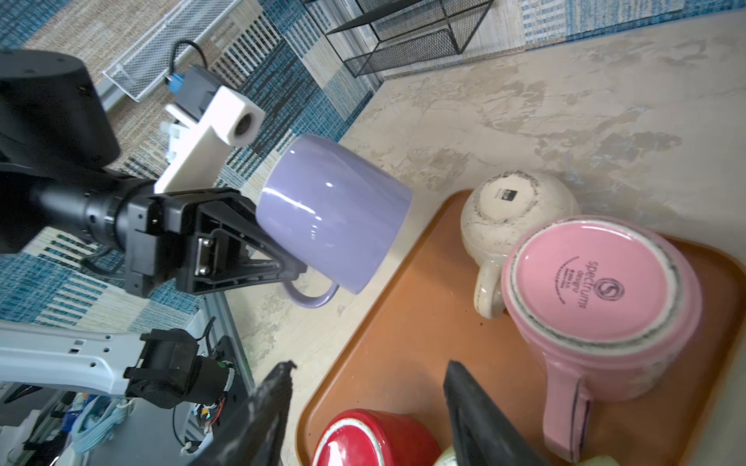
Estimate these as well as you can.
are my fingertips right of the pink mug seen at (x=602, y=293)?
no

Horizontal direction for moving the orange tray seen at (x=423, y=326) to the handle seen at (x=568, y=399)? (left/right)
right

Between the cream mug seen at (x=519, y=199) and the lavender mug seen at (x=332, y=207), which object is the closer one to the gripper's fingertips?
the lavender mug

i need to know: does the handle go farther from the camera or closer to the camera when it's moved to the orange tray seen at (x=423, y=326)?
farther

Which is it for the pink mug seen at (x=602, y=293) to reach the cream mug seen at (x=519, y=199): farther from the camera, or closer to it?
farther

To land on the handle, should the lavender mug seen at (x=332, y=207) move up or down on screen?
down

